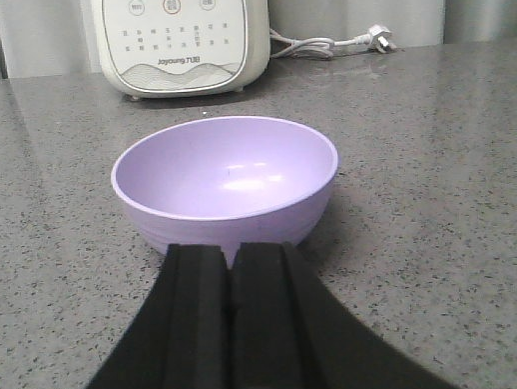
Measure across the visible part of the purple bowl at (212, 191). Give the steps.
Real size ≈ 12.1 cm
Edge pixels: (130, 217), (337, 153)
Apparent size = sqrt((337 - 130)^2 + (217 - 153)^2) = 217 px
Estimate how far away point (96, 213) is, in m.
0.363
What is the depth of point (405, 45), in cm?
70.2
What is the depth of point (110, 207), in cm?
36.9
